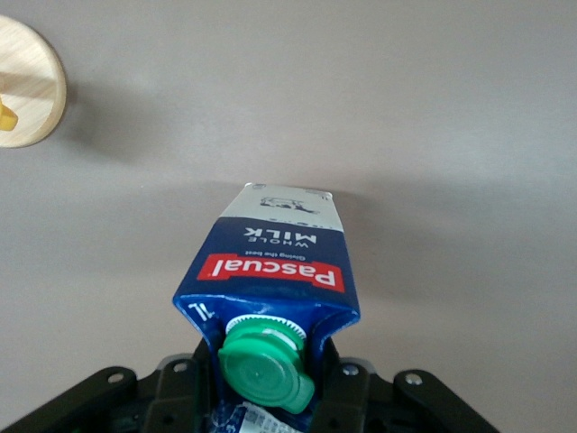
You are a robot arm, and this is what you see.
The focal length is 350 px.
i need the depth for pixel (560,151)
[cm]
37.8 centimetres
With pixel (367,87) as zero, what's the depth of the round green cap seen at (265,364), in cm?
-25.2 centimetres
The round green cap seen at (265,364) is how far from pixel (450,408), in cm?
5.8 centimetres
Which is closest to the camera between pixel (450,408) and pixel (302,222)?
Pixel (450,408)
